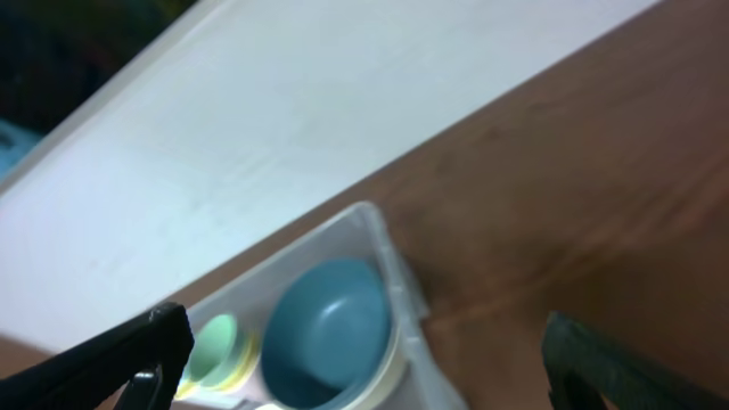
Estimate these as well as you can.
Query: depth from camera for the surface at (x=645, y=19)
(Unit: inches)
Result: around 21.1 in
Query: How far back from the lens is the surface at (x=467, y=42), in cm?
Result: around 53.1 cm
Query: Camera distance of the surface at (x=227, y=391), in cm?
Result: around 39.1 cm
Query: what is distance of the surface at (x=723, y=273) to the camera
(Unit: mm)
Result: around 304 mm
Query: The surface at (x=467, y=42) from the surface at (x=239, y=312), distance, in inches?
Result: around 19.3 in
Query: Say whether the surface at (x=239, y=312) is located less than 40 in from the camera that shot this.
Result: yes
